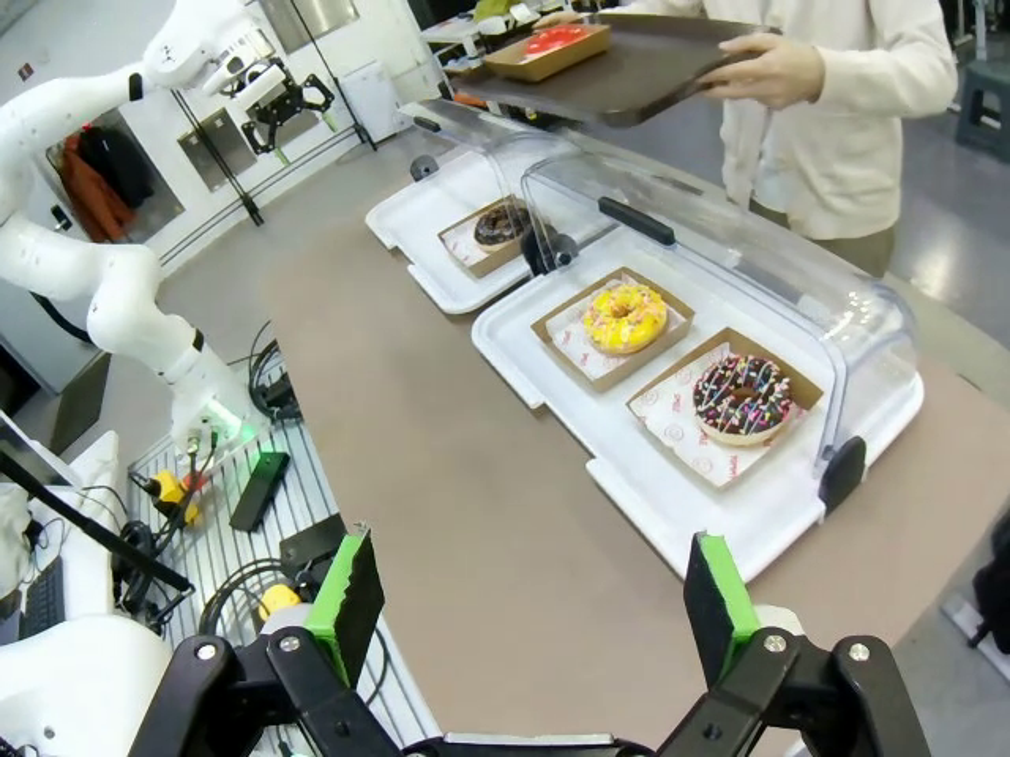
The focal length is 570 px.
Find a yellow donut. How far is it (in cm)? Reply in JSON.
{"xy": [625, 316], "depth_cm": 62.4}
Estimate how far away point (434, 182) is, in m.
1.061
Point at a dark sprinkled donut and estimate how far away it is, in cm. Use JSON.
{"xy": [496, 227], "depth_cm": 84.1}
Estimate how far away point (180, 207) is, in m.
3.600
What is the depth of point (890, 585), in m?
0.370
